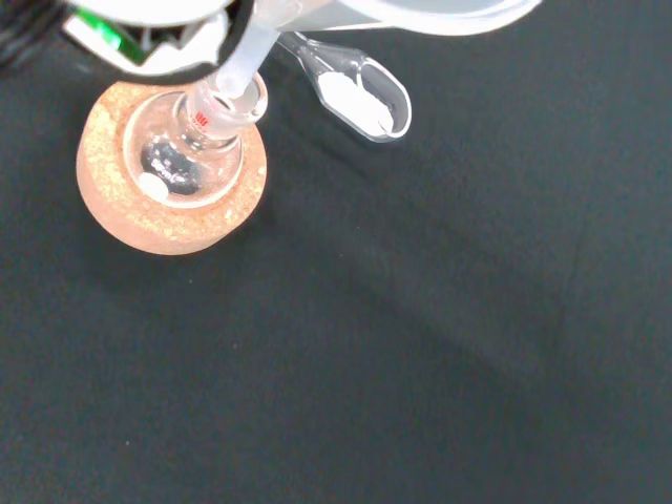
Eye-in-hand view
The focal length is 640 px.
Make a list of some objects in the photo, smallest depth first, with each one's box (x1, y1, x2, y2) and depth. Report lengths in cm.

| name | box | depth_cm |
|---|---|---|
| clear glass flask | [123, 74, 268, 208] | 25.6 |
| glass weighing funnel | [278, 33, 412, 143] | 35.6 |

